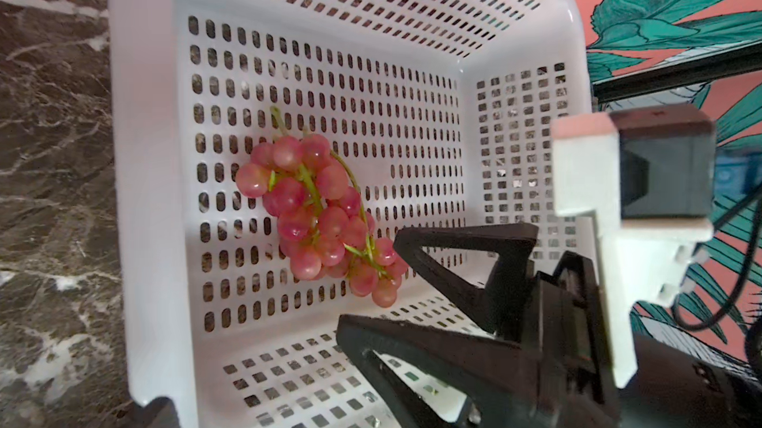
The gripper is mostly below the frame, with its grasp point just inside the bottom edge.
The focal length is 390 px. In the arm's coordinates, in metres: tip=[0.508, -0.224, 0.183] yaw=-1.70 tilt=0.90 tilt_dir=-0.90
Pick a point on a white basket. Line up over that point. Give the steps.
White basket: pixel (144, 162)
Going straight down, the gripper lands at: (173, 325)
Offset right in the image ~ -0.040 m
Offset up in the image ~ 0.062 m
Image right, in the arm's axes = (cos(yaw), sin(yaw)) = (cos(-1.70), sin(-1.70)) = (-0.129, -0.992)
Image up, in the arm's axes = (-sin(yaw), cos(yaw)) = (0.992, -0.129)
Move = offset right * image right + offset up * image up = -0.040 * (-0.129, -0.992) + 0.062 * (0.992, -0.129) = (0.067, 0.032) m
Target = tip + move = (0.508, -0.224) + (0.067, 0.032) = (0.575, -0.192) m
Length of the move = sqrt(0.067**2 + 0.032**2) = 0.074 m
Already lined up (within 0.02 m)? 0.074 >= 0.02, so no
